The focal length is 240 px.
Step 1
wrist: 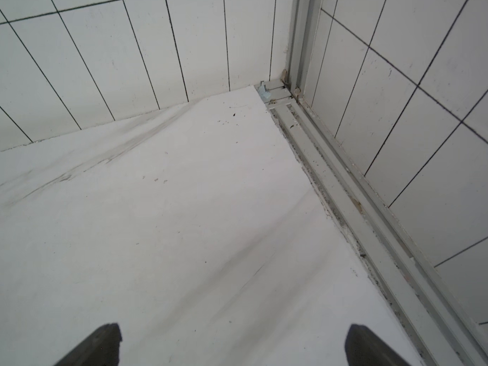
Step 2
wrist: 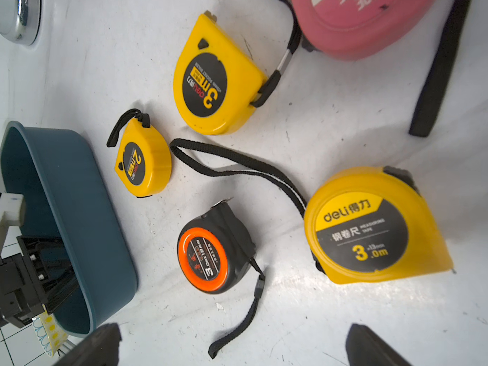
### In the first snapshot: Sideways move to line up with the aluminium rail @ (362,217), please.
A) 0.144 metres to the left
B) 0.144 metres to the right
B

